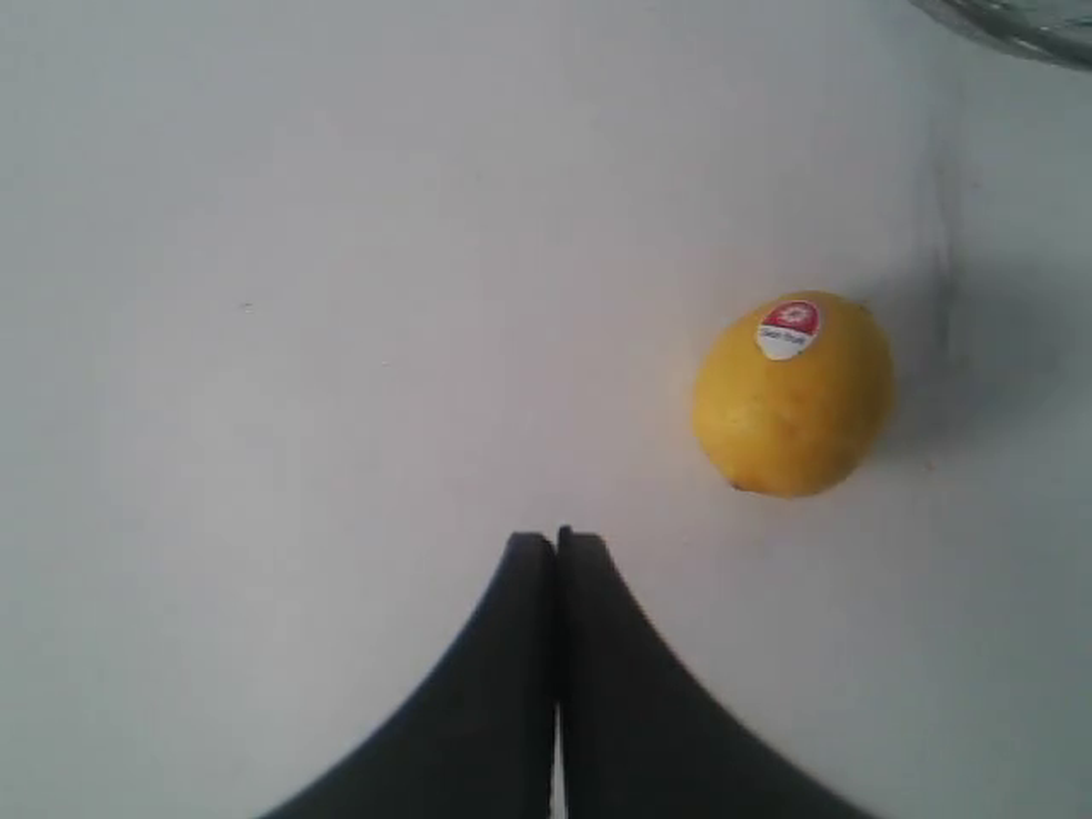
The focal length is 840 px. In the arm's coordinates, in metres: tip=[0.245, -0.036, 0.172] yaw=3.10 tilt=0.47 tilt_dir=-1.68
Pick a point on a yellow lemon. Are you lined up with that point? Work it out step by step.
Yellow lemon: at (794, 393)
Spot straight below the gripper: (530, 518)
Offset right in the picture: about 0.072 m
Offset up in the picture: about 0.039 m
Picture right, in the arm's axes = (cos(yaw), sin(yaw)) = (cos(3.10), sin(3.10)) = (-0.999, 0.042)
Picture up, in the arm's axes = (-sin(yaw), cos(yaw)) = (-0.042, -0.999)
Move = offset right * picture right + offset up * picture up = 0.072 * (-0.999, 0.042) + 0.039 * (-0.042, -0.999) = (-0.074, -0.036) m
New position = tip + move = (0.245, -0.036) + (-0.074, -0.036) = (0.171, -0.072) m
Length of the move = sqrt((-0.074)^2 + (-0.036)^2) = 0.082 m
Lined up (within 0.02 m)? 0.082 >= 0.02, so no
